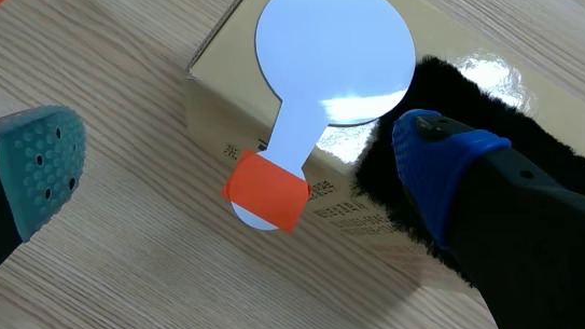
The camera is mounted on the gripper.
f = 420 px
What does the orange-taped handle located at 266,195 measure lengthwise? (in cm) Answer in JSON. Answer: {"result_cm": 3.0}
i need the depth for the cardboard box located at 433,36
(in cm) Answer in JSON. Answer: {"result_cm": 19.4}
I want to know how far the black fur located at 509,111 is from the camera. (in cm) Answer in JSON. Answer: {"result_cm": 18.0}
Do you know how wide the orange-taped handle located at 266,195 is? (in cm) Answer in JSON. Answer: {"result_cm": 2.0}
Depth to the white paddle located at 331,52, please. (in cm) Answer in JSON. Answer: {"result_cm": 18.1}
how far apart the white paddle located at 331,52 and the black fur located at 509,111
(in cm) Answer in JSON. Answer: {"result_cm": 8.1}
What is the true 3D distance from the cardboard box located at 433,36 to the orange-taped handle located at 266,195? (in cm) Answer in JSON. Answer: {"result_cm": 10.7}
